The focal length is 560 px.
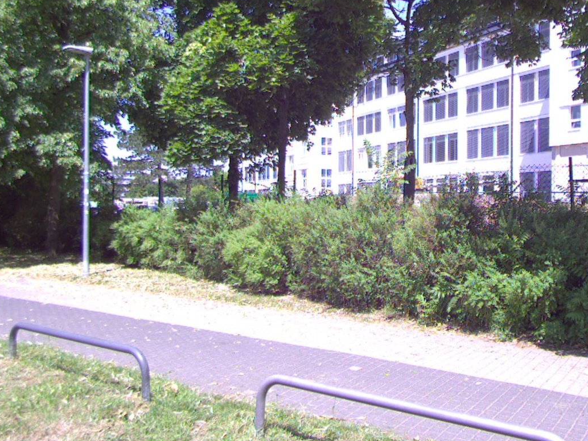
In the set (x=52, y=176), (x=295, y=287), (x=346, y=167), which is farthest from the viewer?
(x=346, y=167)

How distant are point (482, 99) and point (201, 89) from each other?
44.5 metres

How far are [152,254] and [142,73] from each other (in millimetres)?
3946

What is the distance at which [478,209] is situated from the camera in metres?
8.07

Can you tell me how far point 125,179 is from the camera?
72.4m

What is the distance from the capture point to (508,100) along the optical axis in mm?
47408

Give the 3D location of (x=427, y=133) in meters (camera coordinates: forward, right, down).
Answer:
(58.07, 14.19, -8.83)

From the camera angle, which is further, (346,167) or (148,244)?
(346,167)

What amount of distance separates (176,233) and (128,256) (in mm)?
1874

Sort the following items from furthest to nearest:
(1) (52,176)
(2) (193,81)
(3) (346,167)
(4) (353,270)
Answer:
(3) (346,167)
(1) (52,176)
(2) (193,81)
(4) (353,270)

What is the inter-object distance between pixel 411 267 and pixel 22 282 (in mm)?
7585

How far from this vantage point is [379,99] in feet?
214

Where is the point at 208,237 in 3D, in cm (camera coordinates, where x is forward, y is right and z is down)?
(1062, -157, 29)

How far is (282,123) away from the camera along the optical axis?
16.0 m

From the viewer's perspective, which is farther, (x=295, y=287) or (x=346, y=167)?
(x=346, y=167)

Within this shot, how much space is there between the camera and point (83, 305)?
840 cm

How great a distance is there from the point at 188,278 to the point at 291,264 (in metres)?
2.54

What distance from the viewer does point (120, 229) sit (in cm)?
1331

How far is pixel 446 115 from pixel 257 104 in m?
41.5

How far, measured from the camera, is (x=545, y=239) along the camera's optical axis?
6.33m

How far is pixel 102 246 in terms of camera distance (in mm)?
14599

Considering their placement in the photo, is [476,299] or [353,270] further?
[353,270]

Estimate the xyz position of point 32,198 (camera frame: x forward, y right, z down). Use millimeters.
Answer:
(22016, -9753, -803)
